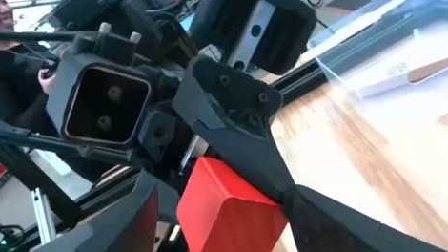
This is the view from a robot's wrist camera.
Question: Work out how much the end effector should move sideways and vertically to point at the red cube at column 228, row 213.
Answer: right by 0mm; down by 4mm

